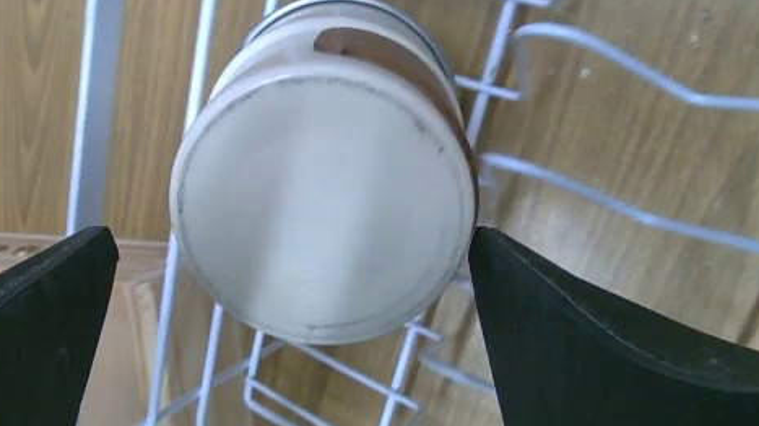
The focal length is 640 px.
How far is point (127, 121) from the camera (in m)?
0.311
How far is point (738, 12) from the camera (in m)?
0.188
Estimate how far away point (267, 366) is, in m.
0.300
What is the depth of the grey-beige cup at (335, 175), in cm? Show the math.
Actual size ≈ 6.1 cm
Edge pixels: (210, 96), (465, 258)
Size in the image = √((465 − 210)² + (258 − 96)²) = 302 px
Depth = focal length × actual size / size in the image = 640 × 6.1 / 302 = 12.9 cm
